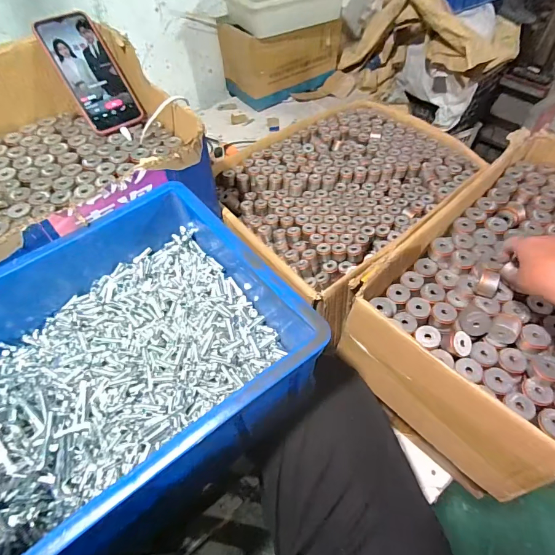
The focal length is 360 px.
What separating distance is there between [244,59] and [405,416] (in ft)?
3.62

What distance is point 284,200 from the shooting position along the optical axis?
0.64 metres

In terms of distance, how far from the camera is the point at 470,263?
1.838ft

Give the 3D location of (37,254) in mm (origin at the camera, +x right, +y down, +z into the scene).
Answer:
(-265, -25, 403)

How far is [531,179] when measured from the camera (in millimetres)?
667

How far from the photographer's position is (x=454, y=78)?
1.44m

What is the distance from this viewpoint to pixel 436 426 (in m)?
0.46

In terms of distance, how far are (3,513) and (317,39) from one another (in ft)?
4.46

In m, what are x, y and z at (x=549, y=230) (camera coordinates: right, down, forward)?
(0.445, -0.077, 0.593)

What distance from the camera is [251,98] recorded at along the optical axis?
1.25 meters

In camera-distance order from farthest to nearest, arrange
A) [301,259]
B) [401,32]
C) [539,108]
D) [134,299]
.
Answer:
[539,108]
[401,32]
[301,259]
[134,299]

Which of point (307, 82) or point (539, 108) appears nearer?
point (307, 82)

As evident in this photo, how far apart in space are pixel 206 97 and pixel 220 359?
1.16 m

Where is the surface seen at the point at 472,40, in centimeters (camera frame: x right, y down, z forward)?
(59.6, -72.3, 112.0)

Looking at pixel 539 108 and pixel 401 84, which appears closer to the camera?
pixel 401 84

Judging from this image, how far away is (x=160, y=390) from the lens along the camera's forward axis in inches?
15.40

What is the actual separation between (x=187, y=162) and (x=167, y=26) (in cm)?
85.3

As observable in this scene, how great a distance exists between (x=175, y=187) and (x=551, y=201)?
631 millimetres

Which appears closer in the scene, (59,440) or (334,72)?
(59,440)

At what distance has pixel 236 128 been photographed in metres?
1.20

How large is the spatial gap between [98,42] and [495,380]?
0.73m

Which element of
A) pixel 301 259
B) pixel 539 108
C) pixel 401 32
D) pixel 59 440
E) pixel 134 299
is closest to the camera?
pixel 59 440

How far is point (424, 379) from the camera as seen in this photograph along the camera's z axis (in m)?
0.44
